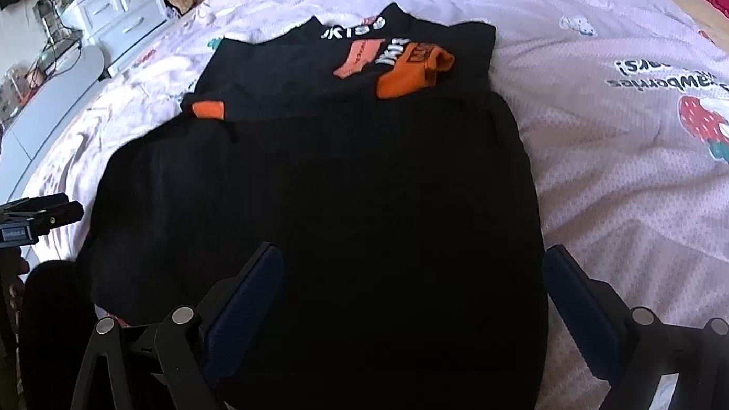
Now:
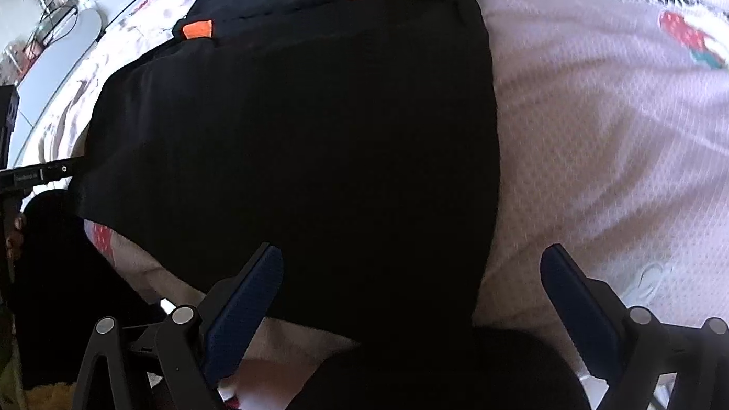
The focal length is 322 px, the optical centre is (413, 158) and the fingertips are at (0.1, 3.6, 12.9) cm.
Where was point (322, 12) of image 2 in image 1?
[346, 113]
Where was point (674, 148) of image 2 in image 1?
[697, 272]
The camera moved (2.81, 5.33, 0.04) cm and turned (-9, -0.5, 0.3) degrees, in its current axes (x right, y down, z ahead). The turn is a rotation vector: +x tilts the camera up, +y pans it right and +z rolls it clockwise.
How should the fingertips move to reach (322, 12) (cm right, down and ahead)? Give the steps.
Same point in image 1: (346, 113)
Lens distortion: too large to triangulate
Estimated depth ≈ 26.5 cm
Right of the camera ≈ -8.3 cm
Down from the camera ≈ -13.4 cm
From the fingertips = (right, down, depth) - fingertips = (-8.3, -13.4, 26.5) - (0.1, 3.6, 12.9) = (-8.4, -17.0, 13.6) cm
Between the fingers? no
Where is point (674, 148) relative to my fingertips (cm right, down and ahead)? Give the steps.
Same point in image 1: (697, 272)
Lens distortion: too large to triangulate
Estimated depth ≈ 13.7 cm
Right of the camera ≈ 14.8 cm
Down from the camera ≈ -0.5 cm
From the fingertips = (right, down, depth) - fingertips = (14.8, -0.5, 13.7) - (0.1, 3.6, 12.9) = (14.7, -4.1, 0.8) cm
Between the fingers? no
